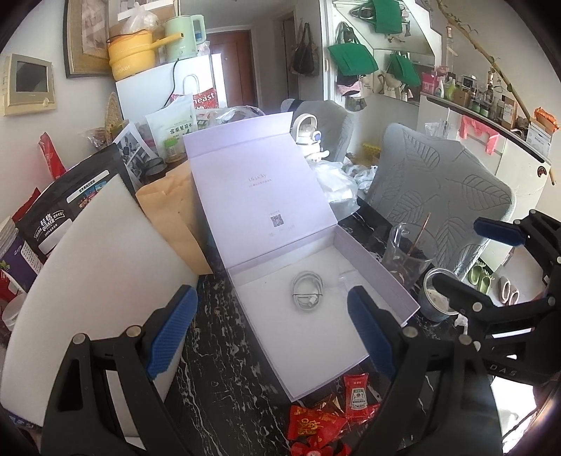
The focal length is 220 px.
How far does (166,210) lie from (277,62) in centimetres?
334.8

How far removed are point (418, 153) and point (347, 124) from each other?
23.2 centimetres

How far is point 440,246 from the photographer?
0.438 meters

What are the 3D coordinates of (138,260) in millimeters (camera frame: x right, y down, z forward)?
(-189, 50, 257)

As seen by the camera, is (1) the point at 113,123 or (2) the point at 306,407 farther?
(1) the point at 113,123

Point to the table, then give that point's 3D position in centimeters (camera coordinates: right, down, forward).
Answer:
(224, 351), at (-7.4, 19.3, 28.5)

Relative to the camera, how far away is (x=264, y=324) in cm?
31.6

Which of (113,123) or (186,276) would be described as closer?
(186,276)

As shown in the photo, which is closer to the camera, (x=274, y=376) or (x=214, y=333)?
(x=274, y=376)

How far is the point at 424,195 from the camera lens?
478 mm

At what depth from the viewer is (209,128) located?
0.350 metres

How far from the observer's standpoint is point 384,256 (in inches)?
12.73

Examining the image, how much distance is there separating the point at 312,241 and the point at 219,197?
0.187 metres

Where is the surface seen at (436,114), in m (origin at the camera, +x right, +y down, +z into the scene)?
(1.240, -0.841, 1.123)

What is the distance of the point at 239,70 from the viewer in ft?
10.210

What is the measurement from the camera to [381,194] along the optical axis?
59.4 cm

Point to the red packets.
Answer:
(315, 423)

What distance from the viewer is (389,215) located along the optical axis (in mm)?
575

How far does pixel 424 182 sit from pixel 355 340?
45.6cm
